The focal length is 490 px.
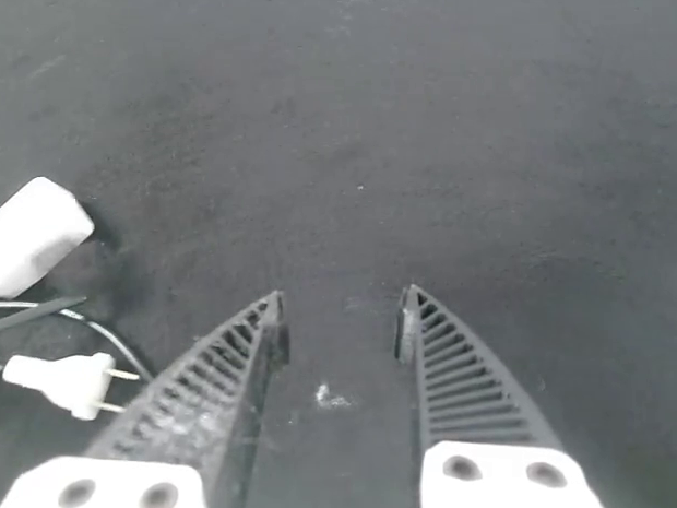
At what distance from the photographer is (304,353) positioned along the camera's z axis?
192 mm

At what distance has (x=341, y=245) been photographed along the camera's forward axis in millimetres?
208

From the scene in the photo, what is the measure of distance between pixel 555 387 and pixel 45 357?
0.657 ft

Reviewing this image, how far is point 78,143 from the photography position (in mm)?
250

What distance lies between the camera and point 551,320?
0.184 metres

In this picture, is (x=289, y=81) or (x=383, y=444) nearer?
(x=383, y=444)

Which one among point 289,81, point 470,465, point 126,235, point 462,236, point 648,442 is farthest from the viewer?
point 289,81

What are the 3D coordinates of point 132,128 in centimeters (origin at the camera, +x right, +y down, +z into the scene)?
(-10.4, -6.3, 24.9)

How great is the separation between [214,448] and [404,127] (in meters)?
0.174

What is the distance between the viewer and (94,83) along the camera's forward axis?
10.44 inches

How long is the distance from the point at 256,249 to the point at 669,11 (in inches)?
8.61

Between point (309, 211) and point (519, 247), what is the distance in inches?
3.44

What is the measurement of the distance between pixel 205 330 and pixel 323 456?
0.222 feet

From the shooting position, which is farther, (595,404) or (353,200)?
(353,200)

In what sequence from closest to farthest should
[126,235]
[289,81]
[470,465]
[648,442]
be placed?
[470,465], [648,442], [126,235], [289,81]

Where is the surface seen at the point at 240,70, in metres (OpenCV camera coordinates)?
(-0.050, -0.094, 0.253)

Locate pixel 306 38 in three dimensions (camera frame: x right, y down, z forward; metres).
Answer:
(-0.017, -0.111, 0.255)

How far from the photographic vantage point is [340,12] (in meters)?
0.258

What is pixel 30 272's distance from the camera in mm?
219

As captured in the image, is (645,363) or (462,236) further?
(462,236)

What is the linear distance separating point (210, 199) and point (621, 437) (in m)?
0.184

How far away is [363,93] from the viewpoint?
0.236 m

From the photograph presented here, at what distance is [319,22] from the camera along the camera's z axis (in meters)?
0.258
